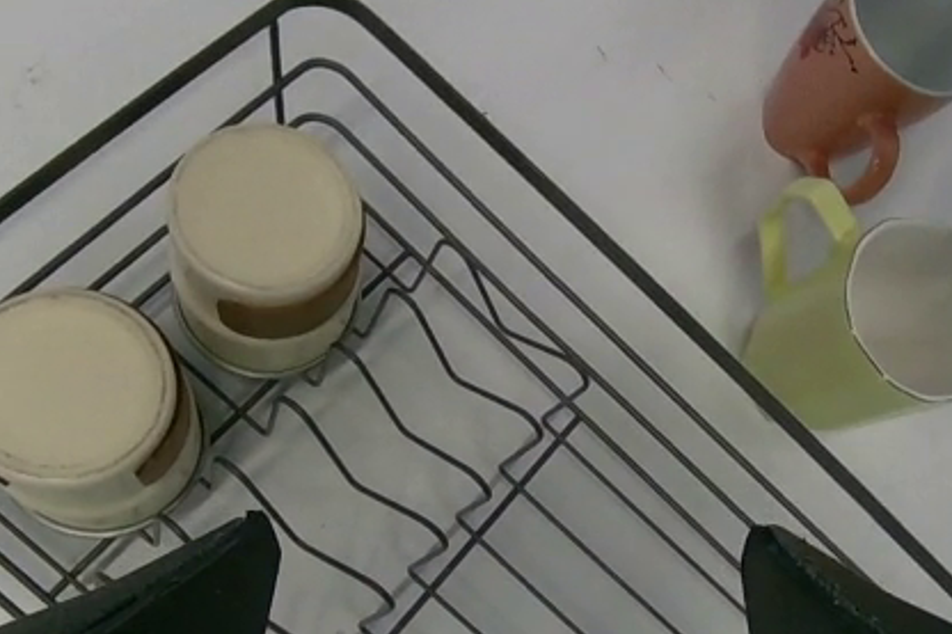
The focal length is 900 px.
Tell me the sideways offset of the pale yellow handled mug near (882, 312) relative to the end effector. 165 mm right.
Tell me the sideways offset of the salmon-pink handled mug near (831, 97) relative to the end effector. 146 mm right.
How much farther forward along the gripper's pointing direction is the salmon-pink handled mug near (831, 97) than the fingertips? ~333 mm.
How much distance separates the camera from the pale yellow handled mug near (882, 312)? ~426 mm.
